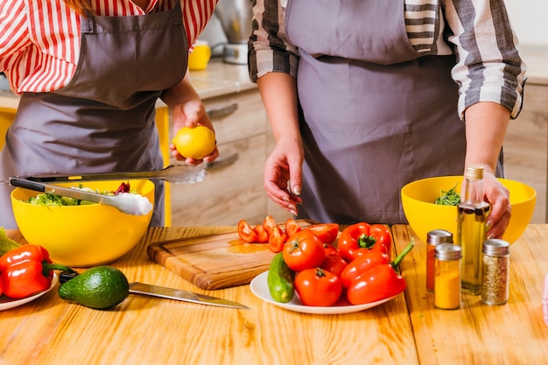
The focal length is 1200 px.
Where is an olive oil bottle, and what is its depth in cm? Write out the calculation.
Location: (472, 229)
Endpoints: (470, 293), (474, 165)
Size in pixels = √((474 - 470)² + (293 - 165)²) = 128 px
Physical size ≈ 20.2 cm
Distance from the camera = focal length × physical size / size in pixels = 1200 × 20.2 / 128 = 189.4 cm
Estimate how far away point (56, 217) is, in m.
2.045
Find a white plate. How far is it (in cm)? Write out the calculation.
Location: (302, 308)
Endpoints: (249, 287), (395, 296)
Size in pixels = √((395 - 249)² + (296 - 287)²) = 146 px
Physical size ≈ 23.0 cm
Distance from the camera = focal length × physical size / size in pixels = 1200 × 23.0 / 146 = 189.0 cm
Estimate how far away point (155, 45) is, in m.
2.325
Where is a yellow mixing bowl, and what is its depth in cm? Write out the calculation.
Location: (81, 226)
Endpoints: (18, 226), (148, 224)
Size in pixels = √((148 - 18)² + (226 - 224)²) = 130 px
Physical size ≈ 22.2 cm
Distance from the camera = focal length × physical size / size in pixels = 1200 × 22.2 / 130 = 204.9 cm
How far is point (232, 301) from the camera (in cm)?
193.3
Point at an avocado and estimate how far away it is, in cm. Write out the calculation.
Location: (96, 288)
Endpoints: (59, 291), (129, 284)
Size in pixels = √((129 - 59)² + (291 - 284)²) = 70 px
Physical size ≈ 11.1 cm
Distance from the camera = focal length × physical size / size in pixels = 1200 × 11.1 / 70 = 190.3 cm
